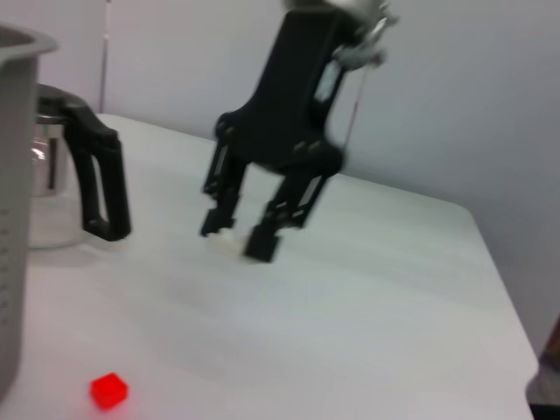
- camera-to-point (x=94, y=277) distance: 43.0 centimeters
- estimated 3D distance, point (x=167, y=214) to point (x=80, y=107): 16.7 centimeters
- real distance point (x=213, y=55) to point (x=559, y=135): 51.9 centimeters
- point (x=167, y=214) z distance from camera: 56.4 centimeters
- point (x=80, y=107) distance to camera: 42.6 centimeters
- straight-line distance point (x=184, y=29) to point (x=40, y=204): 43.2 centimeters
